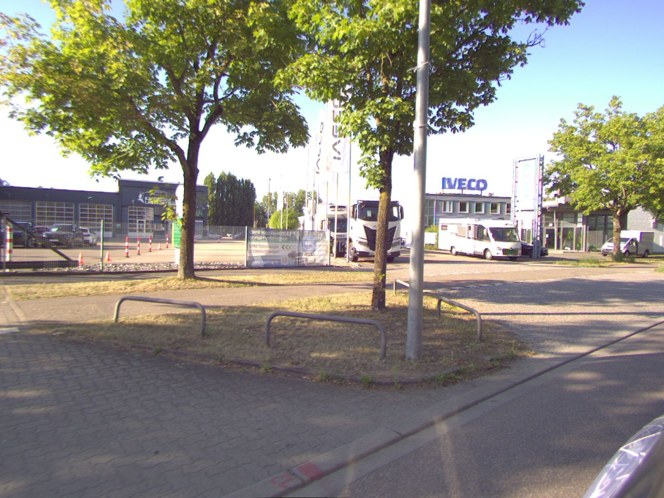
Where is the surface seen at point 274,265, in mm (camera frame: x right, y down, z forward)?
(-2268, 640, 16144)

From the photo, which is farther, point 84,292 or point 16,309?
point 84,292

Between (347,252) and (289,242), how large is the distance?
502 cm

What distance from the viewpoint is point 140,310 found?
688cm

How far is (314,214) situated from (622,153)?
747 inches

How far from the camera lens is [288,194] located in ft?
135

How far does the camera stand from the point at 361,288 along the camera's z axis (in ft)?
35.1

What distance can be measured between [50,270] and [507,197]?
46.0 m

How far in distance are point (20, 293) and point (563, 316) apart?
11.0 metres

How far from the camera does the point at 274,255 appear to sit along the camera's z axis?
1618 centimetres

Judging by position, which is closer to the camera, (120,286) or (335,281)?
(120,286)

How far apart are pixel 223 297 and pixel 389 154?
14.3ft

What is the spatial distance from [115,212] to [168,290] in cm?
5410

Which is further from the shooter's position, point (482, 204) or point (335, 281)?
point (482, 204)

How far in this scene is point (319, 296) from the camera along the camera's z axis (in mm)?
8824

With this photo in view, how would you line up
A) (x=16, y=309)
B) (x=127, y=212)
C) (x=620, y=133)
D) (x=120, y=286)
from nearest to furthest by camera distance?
(x=16, y=309)
(x=120, y=286)
(x=620, y=133)
(x=127, y=212)

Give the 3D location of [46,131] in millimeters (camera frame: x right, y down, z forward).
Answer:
(-6108, -2415, 8359)

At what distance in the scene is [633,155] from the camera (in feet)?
83.5

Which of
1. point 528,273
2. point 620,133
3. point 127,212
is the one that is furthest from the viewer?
point 127,212

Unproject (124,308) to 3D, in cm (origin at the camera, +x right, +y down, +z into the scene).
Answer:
(-364, 100, 698)

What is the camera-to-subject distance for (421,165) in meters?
4.97

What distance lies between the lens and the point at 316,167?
25790 mm

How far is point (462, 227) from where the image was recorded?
31.7 metres
